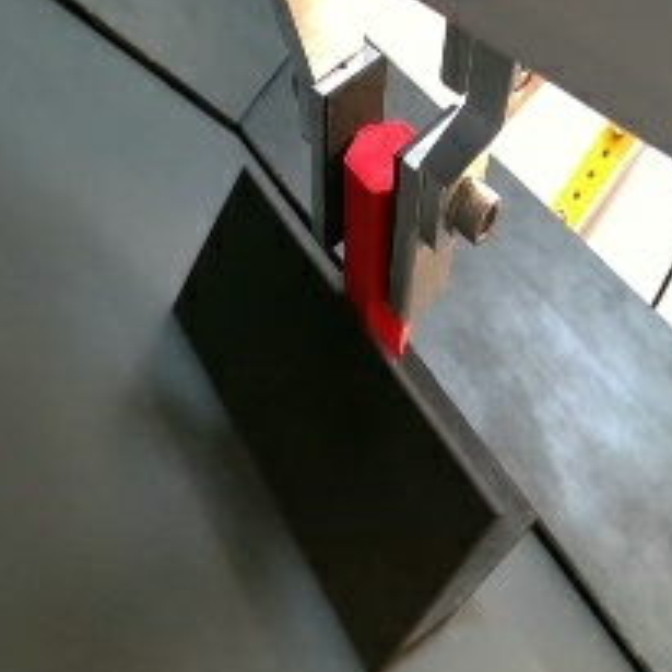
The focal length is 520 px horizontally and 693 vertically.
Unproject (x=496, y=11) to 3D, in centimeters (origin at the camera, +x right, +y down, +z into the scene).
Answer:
(2.1, -3.2, 6.8)

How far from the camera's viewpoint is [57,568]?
94 millimetres

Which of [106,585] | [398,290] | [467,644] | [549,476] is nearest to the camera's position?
[106,585]

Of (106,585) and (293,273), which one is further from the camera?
(293,273)

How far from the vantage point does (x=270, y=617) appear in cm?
12.3

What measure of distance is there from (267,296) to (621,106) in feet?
0.391

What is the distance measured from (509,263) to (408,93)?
0.204 meters

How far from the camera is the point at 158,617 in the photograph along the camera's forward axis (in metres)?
0.102

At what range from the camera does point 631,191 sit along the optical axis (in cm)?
55.7

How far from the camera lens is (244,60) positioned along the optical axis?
0.517 meters

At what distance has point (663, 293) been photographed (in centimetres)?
47.9

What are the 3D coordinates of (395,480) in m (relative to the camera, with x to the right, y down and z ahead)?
(0.016, 0.029, 0.136)

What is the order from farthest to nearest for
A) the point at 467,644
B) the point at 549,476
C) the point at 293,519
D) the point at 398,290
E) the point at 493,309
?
1. the point at 493,309
2. the point at 549,476
3. the point at 467,644
4. the point at 293,519
5. the point at 398,290

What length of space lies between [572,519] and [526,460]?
0.131 ft

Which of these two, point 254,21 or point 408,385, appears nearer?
point 408,385

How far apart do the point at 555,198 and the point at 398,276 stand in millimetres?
503

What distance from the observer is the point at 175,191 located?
0.912ft

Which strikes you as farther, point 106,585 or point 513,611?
point 513,611

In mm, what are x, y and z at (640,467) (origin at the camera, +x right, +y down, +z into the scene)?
(213, 69, 350)

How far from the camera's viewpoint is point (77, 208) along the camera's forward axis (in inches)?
7.49

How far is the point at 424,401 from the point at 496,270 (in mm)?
323

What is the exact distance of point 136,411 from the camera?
5.45 inches

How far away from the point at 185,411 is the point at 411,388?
0.068 metres
